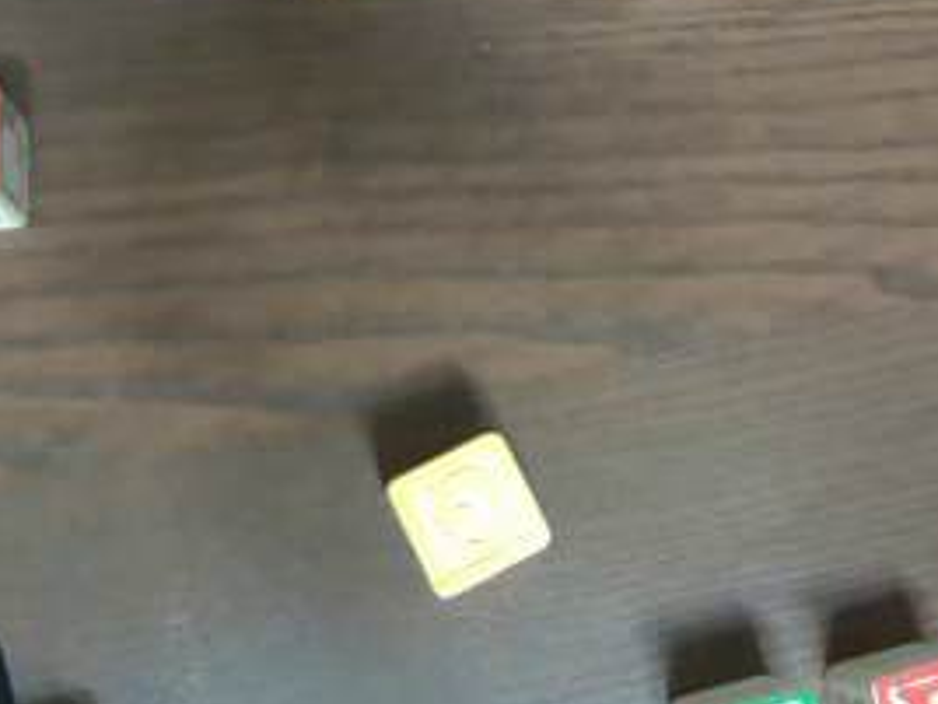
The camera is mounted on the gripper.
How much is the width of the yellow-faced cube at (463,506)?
3.0 centimeters
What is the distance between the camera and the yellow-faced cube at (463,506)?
27.0 centimeters
